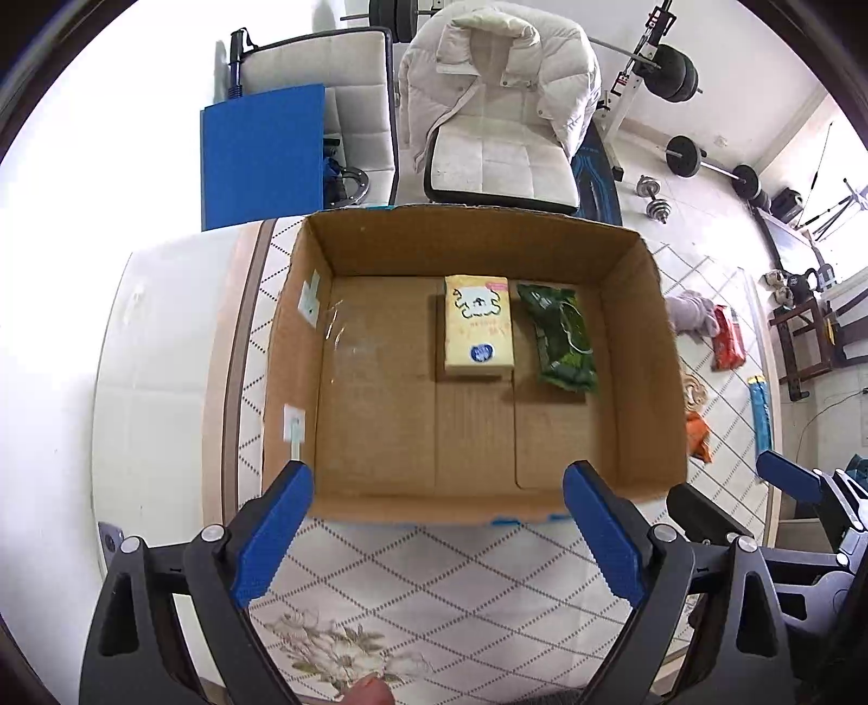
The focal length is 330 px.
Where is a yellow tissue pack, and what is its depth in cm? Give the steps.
Pixel: (478, 331)
Edge pixels: (444, 326), (512, 326)
Apparent size = 512 - 444 = 68 px
Actual size ≈ 6.4 cm
Distance = focal length × actual size / apparent size = 330 × 6.4 / 68 = 31.1 cm
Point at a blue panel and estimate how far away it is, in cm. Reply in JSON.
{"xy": [260, 158], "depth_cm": 55.2}
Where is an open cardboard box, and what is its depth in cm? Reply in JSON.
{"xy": [645, 347], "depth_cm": 28.2}
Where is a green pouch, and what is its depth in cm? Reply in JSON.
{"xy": [561, 338], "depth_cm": 29.9}
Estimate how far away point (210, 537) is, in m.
0.07
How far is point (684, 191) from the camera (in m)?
1.40
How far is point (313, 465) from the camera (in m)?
0.30
